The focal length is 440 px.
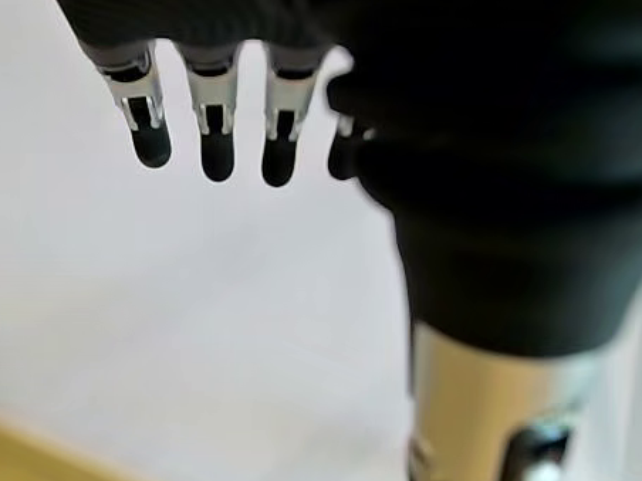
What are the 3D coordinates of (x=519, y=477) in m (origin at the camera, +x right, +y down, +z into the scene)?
(0.034, 0.041, 0.078)

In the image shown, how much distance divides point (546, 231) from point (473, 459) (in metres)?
0.045

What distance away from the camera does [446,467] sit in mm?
82

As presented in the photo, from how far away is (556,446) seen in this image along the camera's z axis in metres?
0.080

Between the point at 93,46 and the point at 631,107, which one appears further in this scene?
the point at 93,46

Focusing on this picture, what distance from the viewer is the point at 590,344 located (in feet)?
0.211

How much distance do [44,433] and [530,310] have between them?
212mm

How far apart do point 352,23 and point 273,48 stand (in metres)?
0.029

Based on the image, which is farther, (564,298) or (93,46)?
(93,46)

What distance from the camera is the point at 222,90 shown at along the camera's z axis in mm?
149

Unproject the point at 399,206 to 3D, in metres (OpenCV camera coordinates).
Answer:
(0.011, -0.005, 0.065)

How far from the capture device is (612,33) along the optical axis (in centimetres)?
4.4

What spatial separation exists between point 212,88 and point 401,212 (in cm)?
10.4

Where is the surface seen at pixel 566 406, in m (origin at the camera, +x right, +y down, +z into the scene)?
(0.038, 0.026, 0.073)

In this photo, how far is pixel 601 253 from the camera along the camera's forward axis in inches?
2.14

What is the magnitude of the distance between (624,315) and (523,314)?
1.9 cm

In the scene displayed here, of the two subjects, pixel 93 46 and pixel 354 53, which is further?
pixel 93 46

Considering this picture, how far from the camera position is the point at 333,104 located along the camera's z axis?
7.0 cm

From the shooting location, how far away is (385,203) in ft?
0.223

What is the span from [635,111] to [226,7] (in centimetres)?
5.5

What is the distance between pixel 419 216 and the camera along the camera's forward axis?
0.062 m
